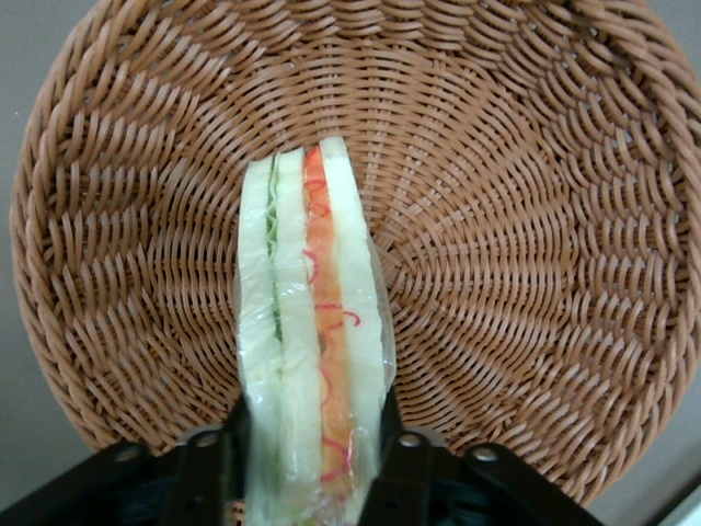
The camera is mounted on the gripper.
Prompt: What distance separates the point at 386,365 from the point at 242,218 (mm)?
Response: Just about 80mm.

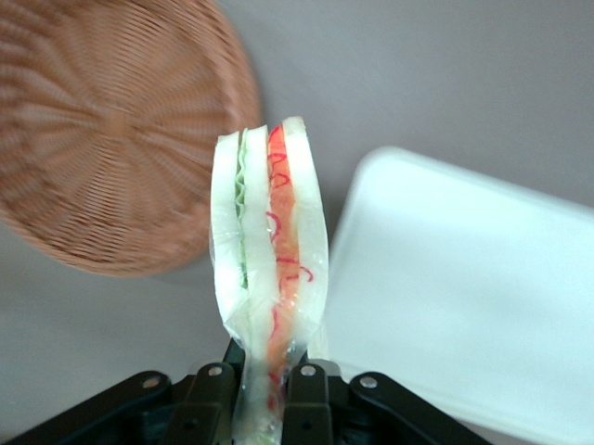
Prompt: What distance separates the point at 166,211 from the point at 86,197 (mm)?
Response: Just about 89mm.

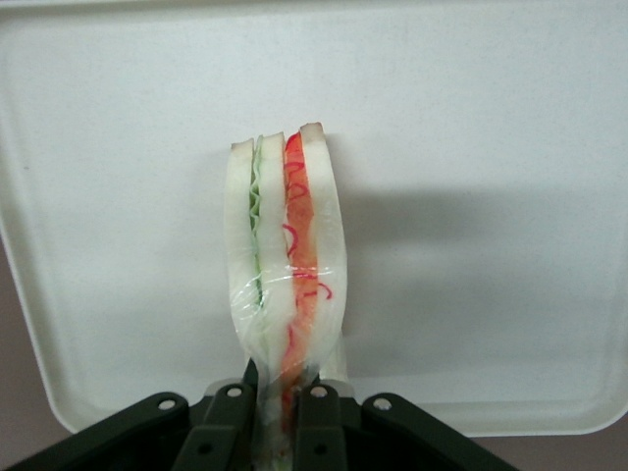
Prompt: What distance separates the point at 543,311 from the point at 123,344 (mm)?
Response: Just about 270mm.

